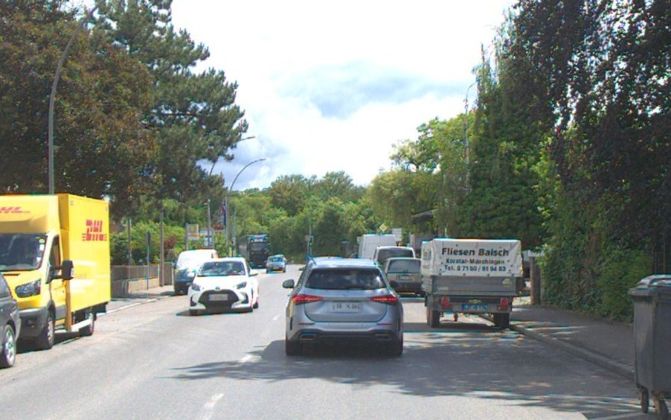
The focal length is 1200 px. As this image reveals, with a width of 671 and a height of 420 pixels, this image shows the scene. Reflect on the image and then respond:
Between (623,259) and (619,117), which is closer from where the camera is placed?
(619,117)

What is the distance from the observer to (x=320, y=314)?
1719cm

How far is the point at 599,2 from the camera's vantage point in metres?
21.5

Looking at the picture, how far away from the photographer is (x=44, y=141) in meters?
41.5

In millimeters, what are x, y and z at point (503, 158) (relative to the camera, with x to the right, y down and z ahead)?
(5981, -1740, 42867)

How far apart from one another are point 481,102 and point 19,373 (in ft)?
96.0

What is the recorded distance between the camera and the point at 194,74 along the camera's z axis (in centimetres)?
5203

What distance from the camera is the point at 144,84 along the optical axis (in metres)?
44.5

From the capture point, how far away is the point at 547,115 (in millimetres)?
21265

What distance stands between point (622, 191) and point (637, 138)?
2068mm

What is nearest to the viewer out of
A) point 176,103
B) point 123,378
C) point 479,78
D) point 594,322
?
point 123,378

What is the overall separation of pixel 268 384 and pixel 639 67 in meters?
9.81

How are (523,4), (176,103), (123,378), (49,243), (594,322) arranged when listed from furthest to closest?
1. (176,103)
2. (594,322)
3. (49,243)
4. (523,4)
5. (123,378)

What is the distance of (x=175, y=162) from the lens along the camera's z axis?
47.8m

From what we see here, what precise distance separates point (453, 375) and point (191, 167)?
111 ft

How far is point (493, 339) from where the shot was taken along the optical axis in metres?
21.6

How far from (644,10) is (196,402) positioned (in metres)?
10.6

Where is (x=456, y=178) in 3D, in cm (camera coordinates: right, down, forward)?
(442, -109, 4377)

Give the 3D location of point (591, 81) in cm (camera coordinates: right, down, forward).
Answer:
(449, -216, 2115)

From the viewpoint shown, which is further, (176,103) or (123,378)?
(176,103)

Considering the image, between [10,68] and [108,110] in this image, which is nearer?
[10,68]

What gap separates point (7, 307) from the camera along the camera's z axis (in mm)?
17413

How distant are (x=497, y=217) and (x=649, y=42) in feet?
79.4
